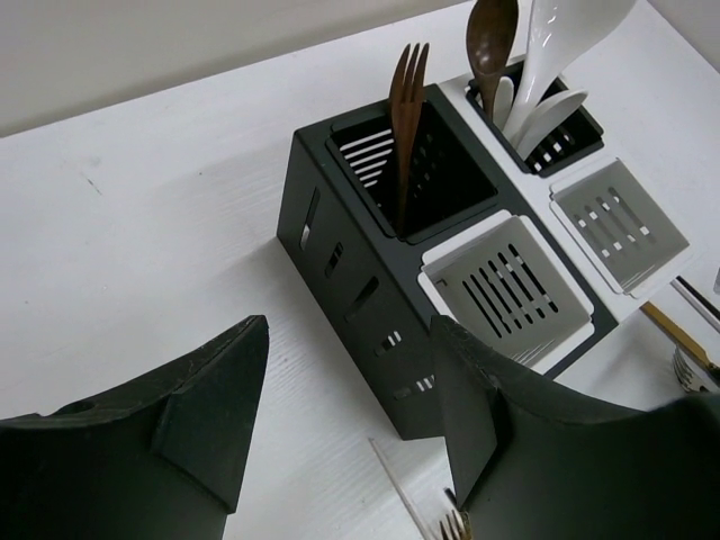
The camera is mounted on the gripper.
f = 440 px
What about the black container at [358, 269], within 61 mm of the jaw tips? no
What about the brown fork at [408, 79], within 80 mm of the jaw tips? no
